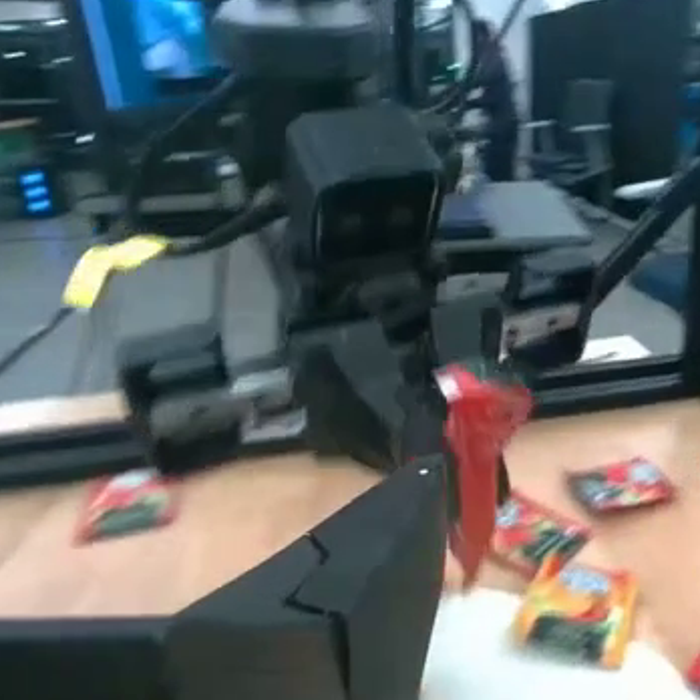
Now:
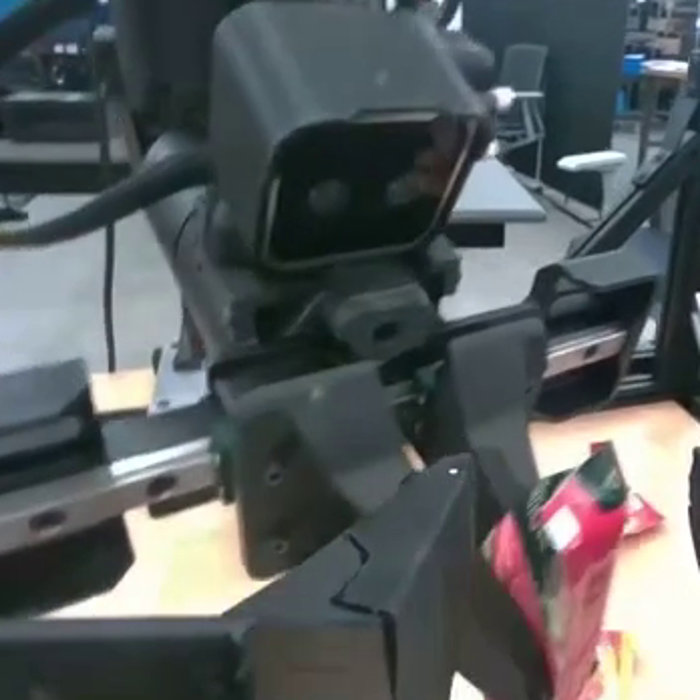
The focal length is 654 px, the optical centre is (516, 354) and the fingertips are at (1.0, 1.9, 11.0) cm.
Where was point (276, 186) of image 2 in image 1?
[320, 218]
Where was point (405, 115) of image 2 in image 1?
[393, 174]
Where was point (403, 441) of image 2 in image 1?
[398, 371]
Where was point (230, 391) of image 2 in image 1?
[296, 338]
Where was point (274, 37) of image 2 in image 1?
[317, 133]
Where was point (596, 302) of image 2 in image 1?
[555, 287]
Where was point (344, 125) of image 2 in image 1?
[358, 182]
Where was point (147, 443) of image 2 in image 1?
[253, 370]
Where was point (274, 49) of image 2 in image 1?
[317, 140]
